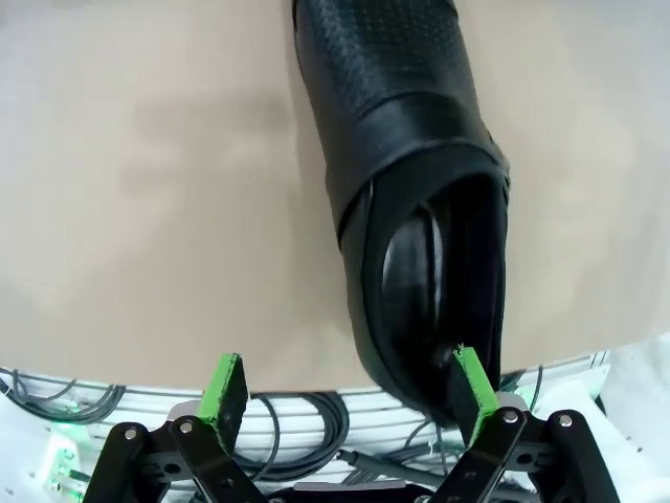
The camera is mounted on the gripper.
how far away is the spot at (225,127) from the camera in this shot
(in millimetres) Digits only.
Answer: 186
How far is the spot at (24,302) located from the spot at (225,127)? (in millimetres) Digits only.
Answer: 178
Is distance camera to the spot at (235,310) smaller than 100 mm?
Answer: no
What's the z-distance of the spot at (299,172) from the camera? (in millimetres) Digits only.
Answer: 202
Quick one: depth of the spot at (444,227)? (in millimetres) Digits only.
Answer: 152
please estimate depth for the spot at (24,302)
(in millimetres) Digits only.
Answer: 189
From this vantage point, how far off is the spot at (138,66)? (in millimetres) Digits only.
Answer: 165
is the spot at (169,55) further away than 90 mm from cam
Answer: yes
